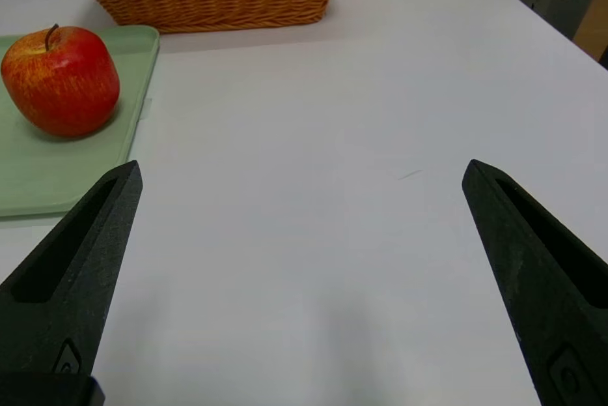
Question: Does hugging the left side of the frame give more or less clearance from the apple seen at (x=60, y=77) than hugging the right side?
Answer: less

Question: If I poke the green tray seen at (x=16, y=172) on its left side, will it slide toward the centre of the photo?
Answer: yes

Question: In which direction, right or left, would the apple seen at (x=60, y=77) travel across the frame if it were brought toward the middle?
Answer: right

